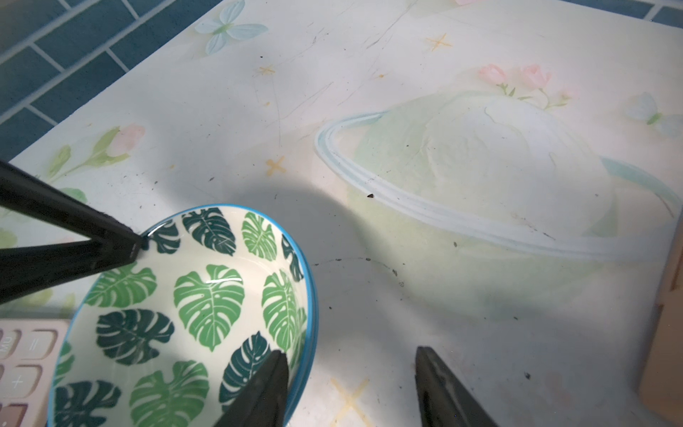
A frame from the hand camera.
- How much reach is still needed along the approach axis to get level with the leaf bowl at x=181, y=322? In inches, please. Tell me briefly.
- The leaf bowl at x=181, y=322 is 1.6 in ahead.
- Figure out whether the leaf bowl at x=181, y=322 lies left or right of the hand. Tell me briefly.
- Easy: left.
